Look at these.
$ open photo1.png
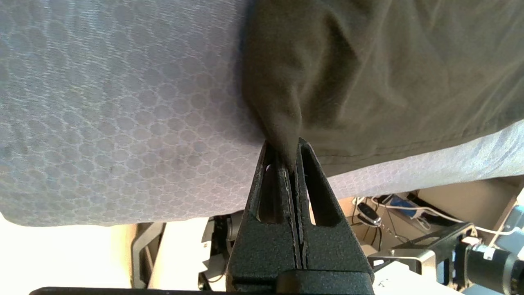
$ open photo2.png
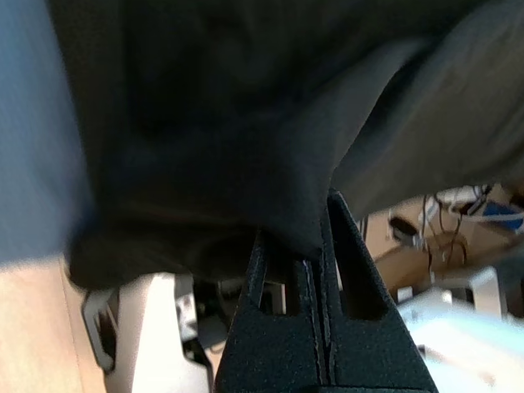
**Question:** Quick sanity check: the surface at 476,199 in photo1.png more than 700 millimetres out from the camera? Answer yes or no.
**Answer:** Yes

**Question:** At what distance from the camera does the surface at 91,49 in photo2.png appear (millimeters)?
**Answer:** ~154 millimetres

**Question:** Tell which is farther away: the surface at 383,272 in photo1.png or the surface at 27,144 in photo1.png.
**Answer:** The surface at 383,272 in photo1.png

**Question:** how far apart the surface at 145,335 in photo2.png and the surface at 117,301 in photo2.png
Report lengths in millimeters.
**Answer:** ~72 millimetres

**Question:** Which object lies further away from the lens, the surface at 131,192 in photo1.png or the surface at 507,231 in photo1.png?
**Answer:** The surface at 507,231 in photo1.png

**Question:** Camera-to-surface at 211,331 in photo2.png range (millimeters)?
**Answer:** ~782 millimetres

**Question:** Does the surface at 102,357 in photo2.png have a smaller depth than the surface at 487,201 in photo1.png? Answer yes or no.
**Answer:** Yes

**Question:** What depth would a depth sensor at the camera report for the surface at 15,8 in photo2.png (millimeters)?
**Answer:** ~143 millimetres

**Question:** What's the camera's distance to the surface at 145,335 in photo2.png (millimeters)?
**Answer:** ~646 millimetres

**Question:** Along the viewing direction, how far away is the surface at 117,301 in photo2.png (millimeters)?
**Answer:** ~626 millimetres

